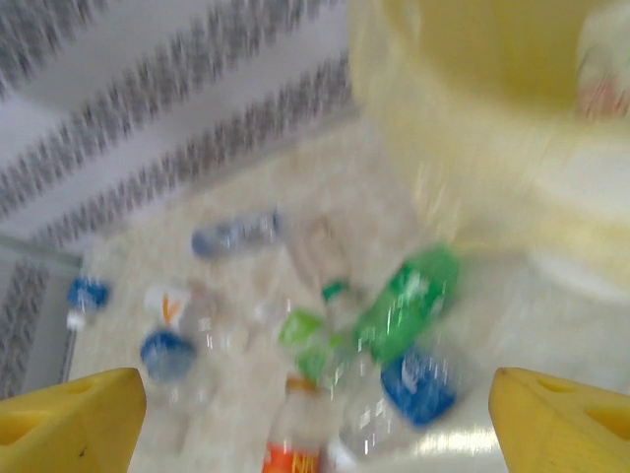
Measured from the camera, pixel <203, 198> sits behind pixel <570, 181> by 57.8 cm.
In this image, the depth of pixel <325, 40> is roughly 46.0 cm.
Taking depth into account, pixel <453, 401> and pixel <570, 181> are 28.3 cm apart.
Out of pixel <345, 325> and pixel <453, 401>, closest to the camera is pixel <453, 401>.
